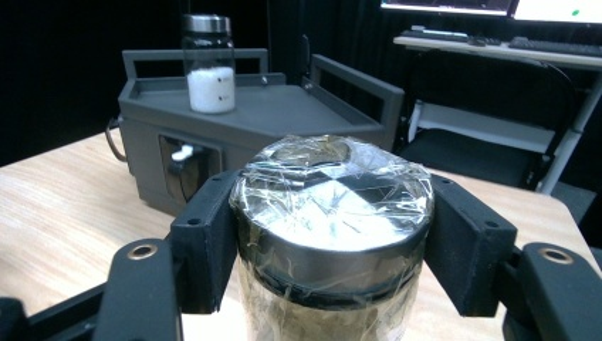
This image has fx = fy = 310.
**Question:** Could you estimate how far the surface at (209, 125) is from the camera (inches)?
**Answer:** 10.3 inches

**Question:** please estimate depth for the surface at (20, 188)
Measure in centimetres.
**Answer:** 37.4 centimetres

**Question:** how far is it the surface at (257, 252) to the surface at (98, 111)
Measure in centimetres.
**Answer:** 140.4 centimetres

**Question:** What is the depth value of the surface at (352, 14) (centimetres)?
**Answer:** 214.5 centimetres

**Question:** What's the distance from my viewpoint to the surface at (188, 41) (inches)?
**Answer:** 13.2 inches

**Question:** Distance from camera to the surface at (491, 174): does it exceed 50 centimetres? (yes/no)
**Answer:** yes

